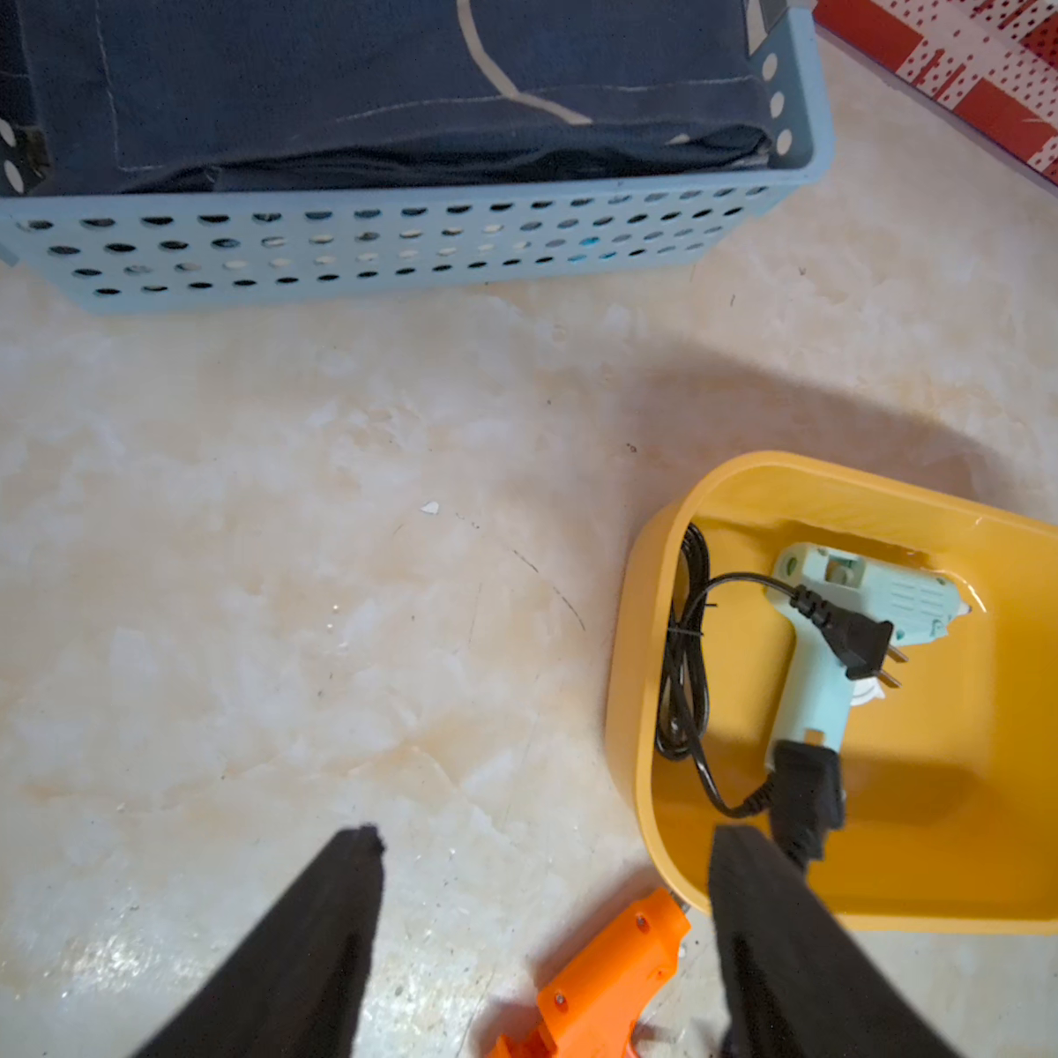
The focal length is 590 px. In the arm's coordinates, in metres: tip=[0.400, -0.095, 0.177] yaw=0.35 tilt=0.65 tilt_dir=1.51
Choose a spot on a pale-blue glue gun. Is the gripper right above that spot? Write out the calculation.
Pale-blue glue gun: at (878, 589)
Spot straight below the gripper: (429, 696)
Error right in the picture ≈ 0.206 m
Error up in the picture ≈ 0.042 m
Picture right, in the arm's axes = (cos(yaw), sin(yaw)) = (cos(0.35), sin(0.35)) = (0.939, 0.343)
Picture up, in the arm's axes = (-sin(yaw), cos(yaw)) = (-0.343, 0.939)
Move = error right · picture right + error up · picture up = 0.206 · (0.939, 0.343) + 0.042 · (-0.343, 0.939) = (0.179, 0.110) m
New position = tip + move = (0.400, -0.095) + (0.179, 0.110) = (0.579, 0.015) m
Distance to move = √(0.179² + 0.110²) = 0.210 m
Lined up (within 0.02 m)? 0.210 ≥ 0.02, so no
